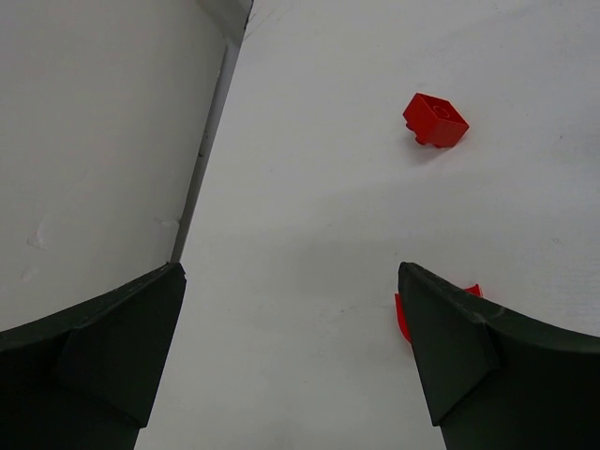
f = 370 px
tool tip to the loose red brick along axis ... 12.3 cm
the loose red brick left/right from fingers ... 9.4 cm right
